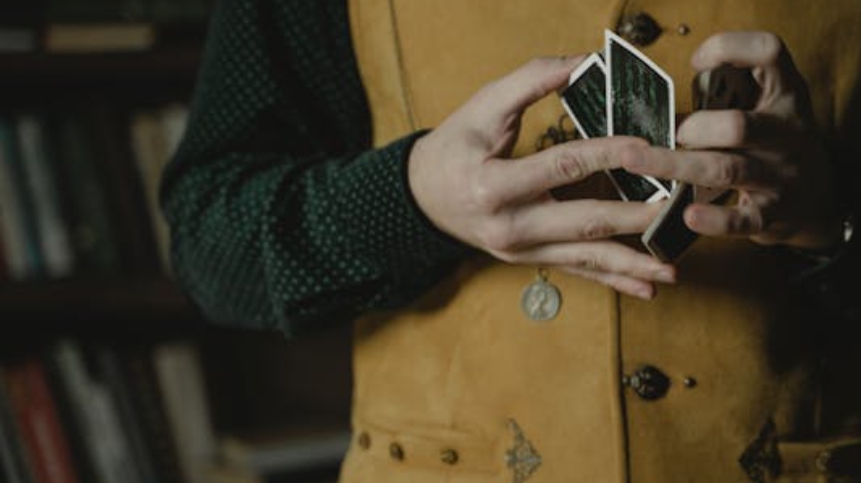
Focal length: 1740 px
How wide does the hand have to open to take the fanned playing card seen at (630, 105)? Give it in m.
=> Close to 0.07 metres.
I'd like the distance from the camera to the book seen at (186, 414). Give it in m.
=> It's 1.92 metres away.
If I'm looking through this camera, how far away is the white book seen at (92, 424)? Give it in m.
=> It's about 1.88 metres away.
What's the distance from my viewpoint to the fanned playing card seen at (630, 105)? Give it in m.
=> Depth: 1.14 metres.
real length of the fanned playing card seen at (630, 105)? Give it in m.
=> Estimated 0.11 metres.
